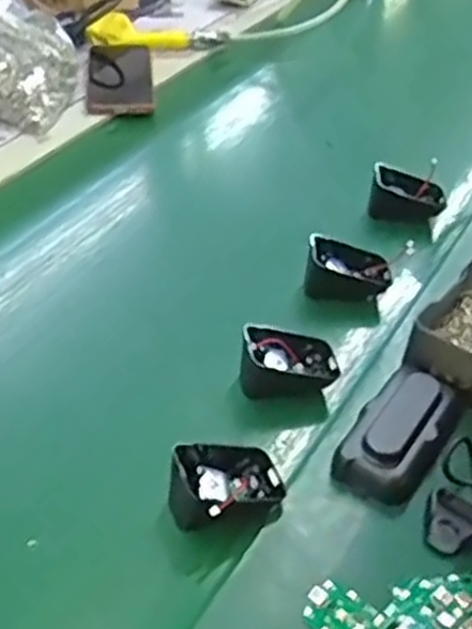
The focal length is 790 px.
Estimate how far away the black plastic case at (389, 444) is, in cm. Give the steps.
Endpoints: (434, 376), (356, 495)
Real size: about 9.3 cm
Apparent size = sqrt((434 - 356)^2 + (495 - 376)^2) = 142 px
Distance from the camera = focal length * real size / apparent size = 790 * 9.3 / 142 = 51.7 cm
